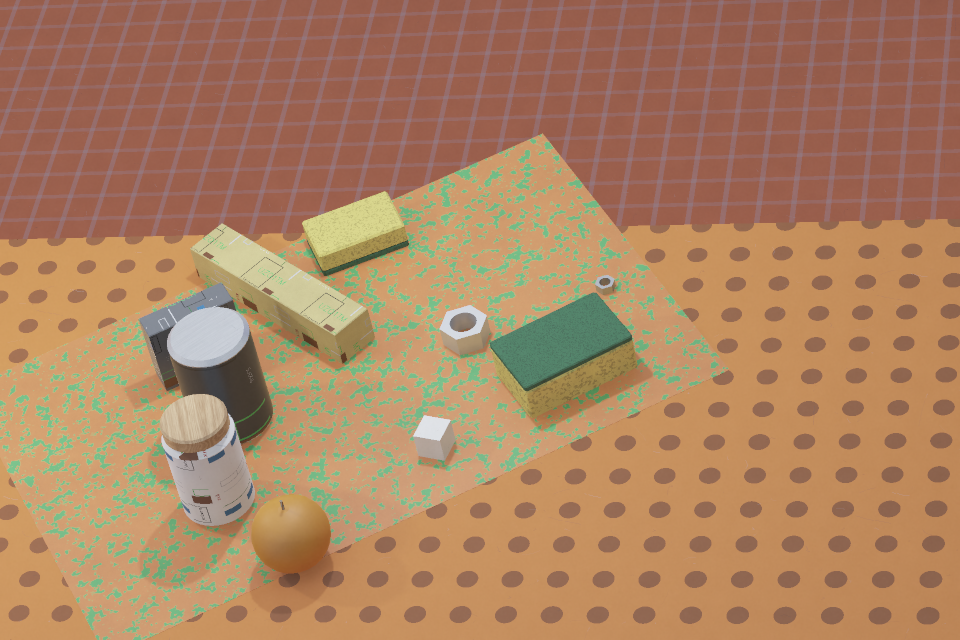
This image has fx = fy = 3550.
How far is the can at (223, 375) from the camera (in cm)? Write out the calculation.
Physical size ≈ 7.3 cm
Edges: (180, 388), (260, 365)
Size in the image = √((260 − 180)² + (388 − 365)²) = 83 px
Depth = focal length × physical size / size in the image = 3550 × 7.3 / 83 = 312.2 cm
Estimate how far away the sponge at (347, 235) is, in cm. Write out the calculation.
Physical size ≈ 8.8 cm
Edges: (311, 249), (399, 217)
Size in the image = √((399 − 311)² + (249 − 217)²) = 94 px
Depth = focal length × physical size / size in the image = 3550 × 8.8 / 94 = 332.3 cm
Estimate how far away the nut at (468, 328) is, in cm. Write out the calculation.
Physical size ≈ 4.4 cm
Edges: (441, 336), (488, 323)
Size in the image = √((488 − 441)² + (336 − 323)²) = 49 px
Depth = focal length × physical size / size in the image = 3550 × 4.4 / 49 = 318.8 cm
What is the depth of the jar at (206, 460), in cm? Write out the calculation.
Physical size ≈ 11.8 cm
Edges: (186, 397), (227, 522)
Size in the image = √((227 − 186)² + (522 − 397)²) = 132 px
Depth = focal length × physical size / size in the image = 3550 × 11.8 / 132 = 317.3 cm
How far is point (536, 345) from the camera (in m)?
3.131
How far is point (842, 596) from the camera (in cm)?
292.0
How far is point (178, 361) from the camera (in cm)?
309.7
